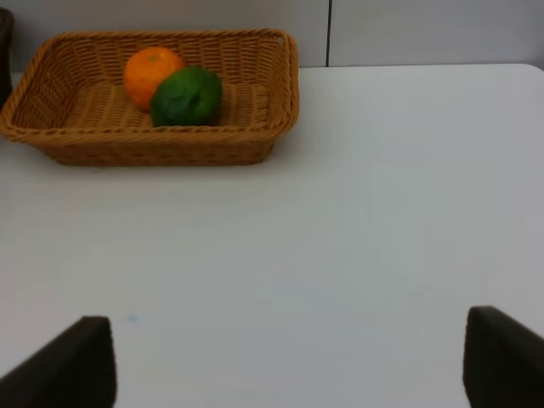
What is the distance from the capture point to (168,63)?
57.8 cm

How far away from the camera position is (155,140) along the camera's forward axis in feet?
1.616

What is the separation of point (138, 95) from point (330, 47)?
24.9cm

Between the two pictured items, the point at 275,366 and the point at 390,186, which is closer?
the point at 275,366

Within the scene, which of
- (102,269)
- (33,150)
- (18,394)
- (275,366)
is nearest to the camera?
(18,394)

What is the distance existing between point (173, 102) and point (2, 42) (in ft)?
0.701

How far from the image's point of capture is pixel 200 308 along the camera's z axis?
1.423ft

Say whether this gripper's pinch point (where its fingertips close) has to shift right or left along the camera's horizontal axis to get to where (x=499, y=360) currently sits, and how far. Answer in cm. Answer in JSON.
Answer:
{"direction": "right", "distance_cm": 4.1}

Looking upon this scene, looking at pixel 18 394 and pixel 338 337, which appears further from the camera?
pixel 338 337

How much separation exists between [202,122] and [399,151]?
0.699 ft

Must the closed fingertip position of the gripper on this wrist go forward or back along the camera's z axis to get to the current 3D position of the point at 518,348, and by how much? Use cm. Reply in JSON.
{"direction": "back", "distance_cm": 2.5}

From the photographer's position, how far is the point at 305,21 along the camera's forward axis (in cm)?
63.6

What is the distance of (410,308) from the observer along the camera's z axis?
428 mm

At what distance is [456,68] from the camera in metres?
0.665

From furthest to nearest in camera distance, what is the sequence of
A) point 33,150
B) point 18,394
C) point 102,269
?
point 33,150 → point 102,269 → point 18,394

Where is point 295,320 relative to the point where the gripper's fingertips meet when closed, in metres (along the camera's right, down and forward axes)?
(0.015, 0.065, 0.303)

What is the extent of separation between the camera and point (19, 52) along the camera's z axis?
0.671 m

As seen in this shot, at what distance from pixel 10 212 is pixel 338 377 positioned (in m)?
0.355

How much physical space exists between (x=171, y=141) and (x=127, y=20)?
233 mm

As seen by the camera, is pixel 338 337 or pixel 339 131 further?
pixel 339 131

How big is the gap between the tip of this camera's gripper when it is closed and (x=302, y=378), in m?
0.288

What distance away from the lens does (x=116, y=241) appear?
487 millimetres

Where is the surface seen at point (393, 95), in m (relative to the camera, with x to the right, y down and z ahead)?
(0.145, -0.133, 0.630)

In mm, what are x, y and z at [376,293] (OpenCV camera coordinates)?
(86, 75, 438)

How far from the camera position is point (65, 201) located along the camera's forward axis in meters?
0.524

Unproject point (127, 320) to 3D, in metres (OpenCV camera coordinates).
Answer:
(-0.121, 0.095, 0.428)

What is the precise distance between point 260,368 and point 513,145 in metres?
0.366
